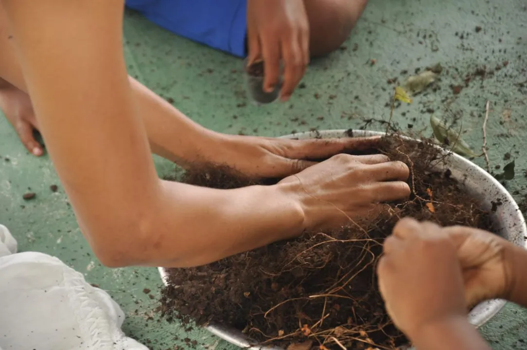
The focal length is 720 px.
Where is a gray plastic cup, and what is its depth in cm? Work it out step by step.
Location: (258, 83)
Edge pixels: (245, 59), (270, 102)
Size in the image = √((270 − 245)² + (102 − 59)²) = 50 px
True size ≈ 7.0 cm
Distance from the camera = focal length × true size / size in the image = 720 × 7.0 / 50 = 100.8 cm
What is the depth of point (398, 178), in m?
0.790
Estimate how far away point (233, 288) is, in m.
0.725
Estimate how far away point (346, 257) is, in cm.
72.3
